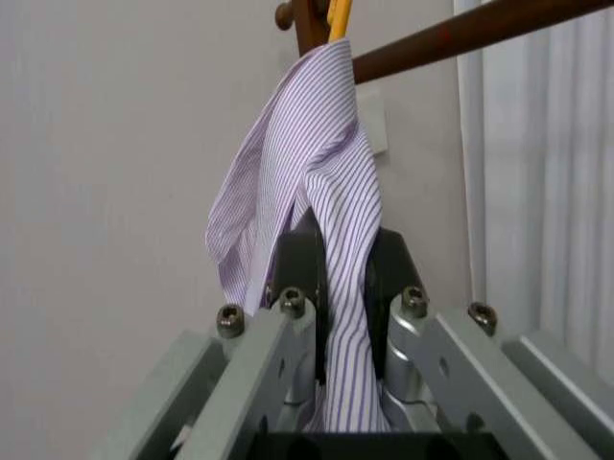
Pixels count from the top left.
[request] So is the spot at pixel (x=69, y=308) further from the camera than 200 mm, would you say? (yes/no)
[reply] yes
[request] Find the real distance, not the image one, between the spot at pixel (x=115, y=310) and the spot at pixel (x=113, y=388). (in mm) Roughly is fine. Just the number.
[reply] 90
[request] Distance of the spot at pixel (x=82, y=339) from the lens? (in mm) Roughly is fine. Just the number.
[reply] 439
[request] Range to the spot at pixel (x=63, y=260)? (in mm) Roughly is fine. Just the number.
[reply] 423
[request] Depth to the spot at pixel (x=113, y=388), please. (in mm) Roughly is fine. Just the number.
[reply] 463
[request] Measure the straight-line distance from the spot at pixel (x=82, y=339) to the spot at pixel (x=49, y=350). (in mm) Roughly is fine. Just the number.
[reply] 39
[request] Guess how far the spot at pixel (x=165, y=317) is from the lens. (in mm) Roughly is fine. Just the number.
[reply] 482
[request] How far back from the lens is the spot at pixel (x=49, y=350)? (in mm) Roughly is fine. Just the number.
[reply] 424
